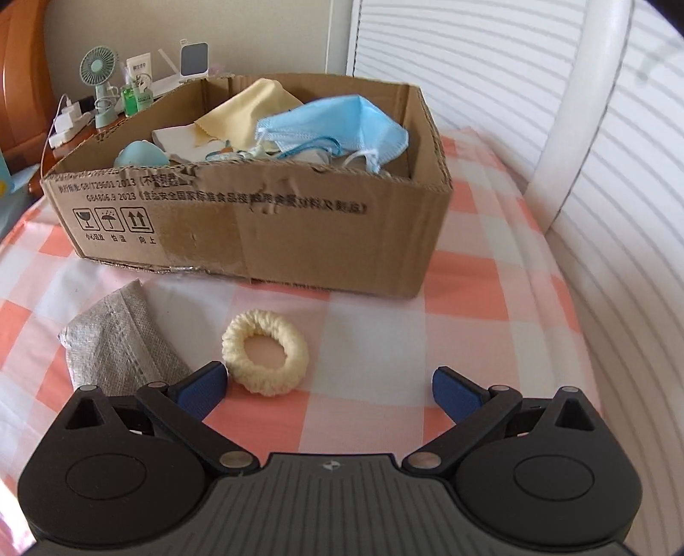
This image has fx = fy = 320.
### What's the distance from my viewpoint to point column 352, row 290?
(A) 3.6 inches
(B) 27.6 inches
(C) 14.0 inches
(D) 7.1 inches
(D)

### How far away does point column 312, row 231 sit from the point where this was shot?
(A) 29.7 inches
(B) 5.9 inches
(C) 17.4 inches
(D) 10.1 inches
(B)

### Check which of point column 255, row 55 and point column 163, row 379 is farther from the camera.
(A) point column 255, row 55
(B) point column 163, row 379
(A)

